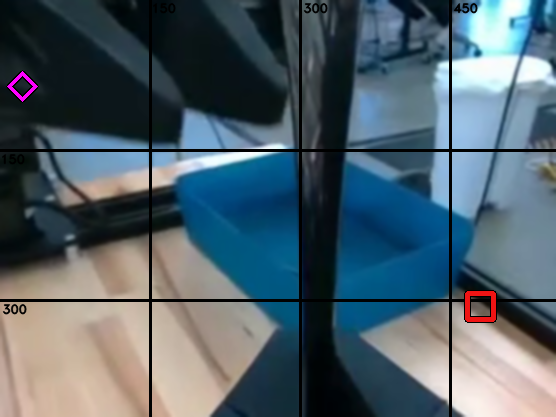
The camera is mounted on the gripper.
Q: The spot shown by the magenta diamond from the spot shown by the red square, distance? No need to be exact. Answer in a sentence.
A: The direct distance between the spot shown by the magenta diamond and the spot shown by the red square works out to 47 cm.
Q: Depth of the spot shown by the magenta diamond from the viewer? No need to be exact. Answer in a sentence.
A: The camera is separated from the spot shown by the magenta diamond by 15 cm.
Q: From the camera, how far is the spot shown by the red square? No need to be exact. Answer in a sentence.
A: Seen from the camera, the spot shown by the red square lies at a depth of 53 cm.
